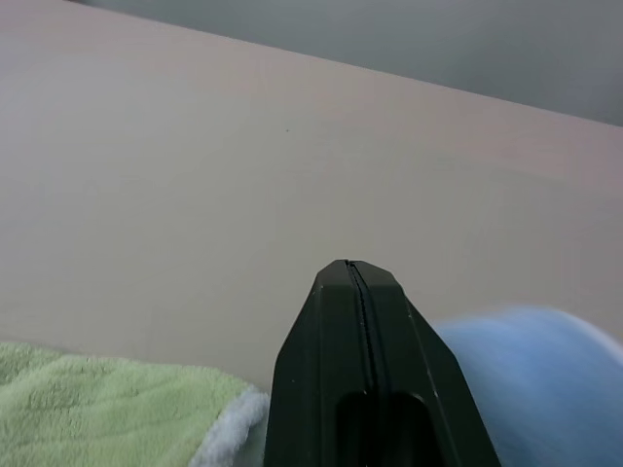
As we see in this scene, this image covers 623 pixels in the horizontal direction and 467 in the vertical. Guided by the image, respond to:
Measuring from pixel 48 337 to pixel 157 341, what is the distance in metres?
0.045

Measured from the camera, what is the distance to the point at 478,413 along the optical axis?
0.058 meters

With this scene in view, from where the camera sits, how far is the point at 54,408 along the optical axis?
0.134m

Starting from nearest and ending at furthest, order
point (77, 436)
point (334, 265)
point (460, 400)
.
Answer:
point (460, 400)
point (334, 265)
point (77, 436)

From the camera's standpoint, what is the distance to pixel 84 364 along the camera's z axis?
15.0cm

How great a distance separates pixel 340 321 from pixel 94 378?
123 millimetres

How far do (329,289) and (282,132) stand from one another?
0.873 ft

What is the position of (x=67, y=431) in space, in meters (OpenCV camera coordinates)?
(-0.081, 0.067, 0.129)

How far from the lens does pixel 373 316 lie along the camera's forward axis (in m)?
0.069

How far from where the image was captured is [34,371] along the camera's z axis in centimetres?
14.2

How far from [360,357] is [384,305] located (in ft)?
0.042

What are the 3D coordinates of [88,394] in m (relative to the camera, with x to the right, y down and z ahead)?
(-0.080, 0.060, 0.140)

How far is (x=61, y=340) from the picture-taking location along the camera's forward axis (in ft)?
0.527

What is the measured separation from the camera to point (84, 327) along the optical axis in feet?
0.546

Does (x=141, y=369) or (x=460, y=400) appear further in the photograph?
(x=141, y=369)

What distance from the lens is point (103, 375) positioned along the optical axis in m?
0.147

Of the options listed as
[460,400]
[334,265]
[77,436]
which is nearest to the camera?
[460,400]

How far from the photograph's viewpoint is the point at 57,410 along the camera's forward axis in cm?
13.4

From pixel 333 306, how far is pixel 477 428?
29 millimetres

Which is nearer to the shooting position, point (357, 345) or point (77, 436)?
point (357, 345)

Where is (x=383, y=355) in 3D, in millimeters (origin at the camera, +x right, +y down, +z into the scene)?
(12, 20, 62)

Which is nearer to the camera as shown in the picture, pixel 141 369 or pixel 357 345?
pixel 357 345

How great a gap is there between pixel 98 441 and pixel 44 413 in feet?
0.075
